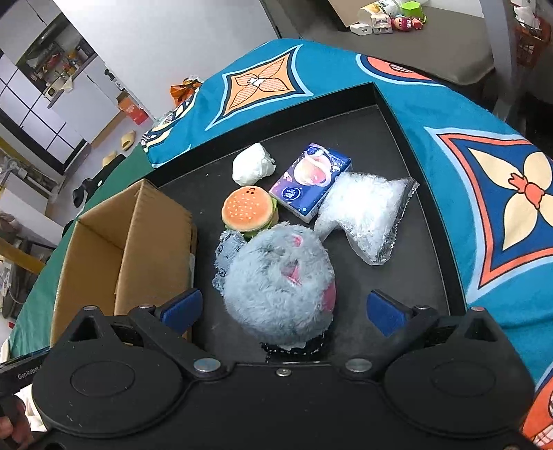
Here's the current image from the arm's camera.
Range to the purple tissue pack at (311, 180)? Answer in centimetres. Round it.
24 centimetres
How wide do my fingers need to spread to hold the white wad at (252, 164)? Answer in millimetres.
48 millimetres
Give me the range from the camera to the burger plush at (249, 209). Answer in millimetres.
242 millimetres
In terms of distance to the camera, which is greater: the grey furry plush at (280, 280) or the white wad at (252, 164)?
the white wad
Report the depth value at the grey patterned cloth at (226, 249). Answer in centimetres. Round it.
24 centimetres
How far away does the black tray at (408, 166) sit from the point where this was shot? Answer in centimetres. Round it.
22 centimetres
